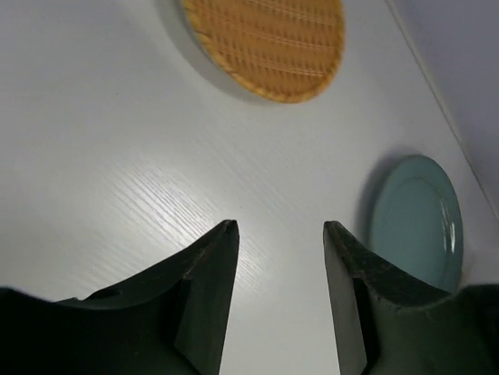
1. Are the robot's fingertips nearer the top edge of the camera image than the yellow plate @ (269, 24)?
no
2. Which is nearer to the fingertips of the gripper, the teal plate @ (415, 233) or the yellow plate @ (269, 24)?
the yellow plate
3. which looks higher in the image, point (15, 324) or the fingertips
the fingertips
